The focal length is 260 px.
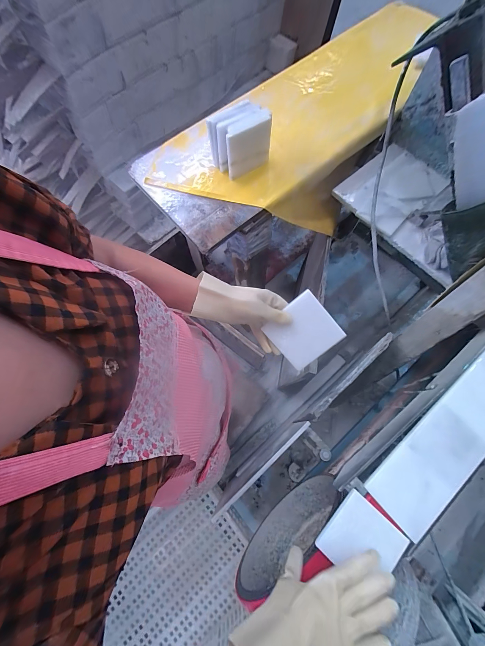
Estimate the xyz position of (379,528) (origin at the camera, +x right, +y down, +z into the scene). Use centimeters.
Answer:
(21.0, 31.5, 40.4)

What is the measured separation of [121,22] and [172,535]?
5.147ft

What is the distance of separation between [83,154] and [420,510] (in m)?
1.47

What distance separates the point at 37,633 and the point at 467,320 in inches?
28.48

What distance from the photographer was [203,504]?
906 mm

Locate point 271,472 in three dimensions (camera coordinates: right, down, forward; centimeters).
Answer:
(12.6, 64.0, 113.1)

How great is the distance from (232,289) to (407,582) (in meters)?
0.56

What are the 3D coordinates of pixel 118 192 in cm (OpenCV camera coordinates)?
(-49.6, -52.0, 105.3)

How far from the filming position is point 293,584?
1.119ft

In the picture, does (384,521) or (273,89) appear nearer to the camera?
(384,521)

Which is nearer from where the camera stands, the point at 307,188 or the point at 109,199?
the point at 307,188

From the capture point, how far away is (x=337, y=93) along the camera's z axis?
706 mm

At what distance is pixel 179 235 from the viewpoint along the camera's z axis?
0.99m

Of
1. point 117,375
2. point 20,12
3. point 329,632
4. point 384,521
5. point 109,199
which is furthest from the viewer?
point 109,199

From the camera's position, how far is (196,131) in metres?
0.66

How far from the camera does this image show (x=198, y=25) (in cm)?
89.5

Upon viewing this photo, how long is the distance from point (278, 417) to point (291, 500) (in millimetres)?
360

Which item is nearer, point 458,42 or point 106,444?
point 106,444

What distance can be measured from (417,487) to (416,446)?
6.1 cm

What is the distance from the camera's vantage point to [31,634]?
0.495ft

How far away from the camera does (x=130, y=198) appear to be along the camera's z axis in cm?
104.5

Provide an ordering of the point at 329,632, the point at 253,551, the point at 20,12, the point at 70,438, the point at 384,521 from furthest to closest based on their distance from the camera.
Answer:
the point at 20,12 → the point at 253,551 → the point at 384,521 → the point at 329,632 → the point at 70,438

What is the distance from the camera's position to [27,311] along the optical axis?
0.508 ft
